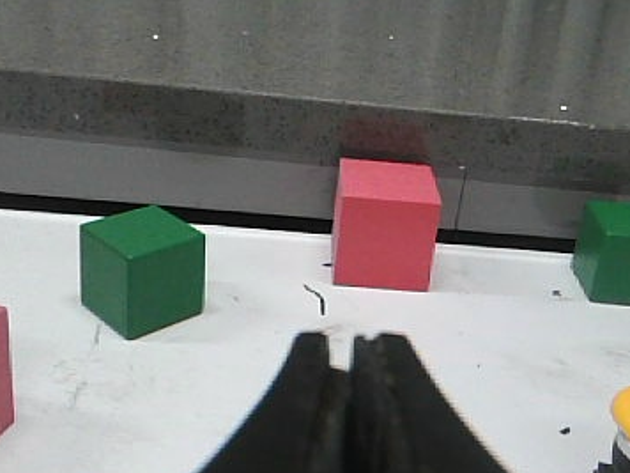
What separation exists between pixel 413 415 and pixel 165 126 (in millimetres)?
489

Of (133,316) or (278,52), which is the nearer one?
(133,316)

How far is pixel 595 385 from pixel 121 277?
0.837 feet

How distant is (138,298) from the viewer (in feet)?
1.491

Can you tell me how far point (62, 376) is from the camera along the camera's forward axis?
43.2cm

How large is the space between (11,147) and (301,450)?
0.532m

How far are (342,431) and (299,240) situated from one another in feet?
1.566

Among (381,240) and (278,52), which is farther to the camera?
(278,52)

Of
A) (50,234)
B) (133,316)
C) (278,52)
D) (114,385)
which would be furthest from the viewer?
(278,52)

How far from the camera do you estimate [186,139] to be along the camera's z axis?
22.32 inches

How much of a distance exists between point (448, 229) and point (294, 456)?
0.520 metres

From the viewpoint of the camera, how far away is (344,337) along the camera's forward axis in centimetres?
48.0

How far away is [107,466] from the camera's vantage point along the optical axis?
14.95 inches

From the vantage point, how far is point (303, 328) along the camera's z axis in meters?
0.486

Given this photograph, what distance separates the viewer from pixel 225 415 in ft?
1.363

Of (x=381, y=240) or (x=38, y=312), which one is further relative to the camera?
(x=381, y=240)

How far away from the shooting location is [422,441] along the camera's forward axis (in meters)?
0.088

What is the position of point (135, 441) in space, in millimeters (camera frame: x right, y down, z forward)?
(-79, 90, 395)

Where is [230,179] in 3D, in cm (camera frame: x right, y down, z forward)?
(-5.6, -3.8, 58.1)

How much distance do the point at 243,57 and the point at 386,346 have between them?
0.525 metres

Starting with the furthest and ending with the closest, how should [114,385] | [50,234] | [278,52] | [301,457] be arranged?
1. [278,52]
2. [50,234]
3. [114,385]
4. [301,457]

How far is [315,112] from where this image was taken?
55.4 cm

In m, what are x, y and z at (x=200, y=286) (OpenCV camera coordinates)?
(-0.062, 0.027, 0.479)
